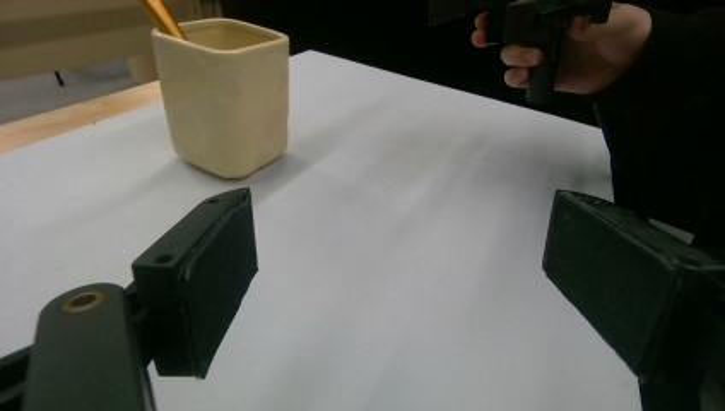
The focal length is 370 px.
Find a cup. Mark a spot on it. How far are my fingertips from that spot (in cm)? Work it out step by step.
Where the fingertips would meet: pixel (395, 212), depth ≈ 11.2 cm
Cup: pixel (223, 69), depth ≈ 26.0 cm
Forward = object depth − fingertip depth = 26.0 − 11.2 = 14.8 cm
Right of the fingertips ≈ -10.8 cm
Down from the fingertips ≈ -9.8 cm
Straight-line distance = √(forward² + right² + down²) = √(14.8² + (-10.8)² + (-9.8)²) = 20.8 cm
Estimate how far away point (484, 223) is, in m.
0.320
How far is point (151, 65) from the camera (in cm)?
200.7
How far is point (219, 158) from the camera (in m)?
0.307
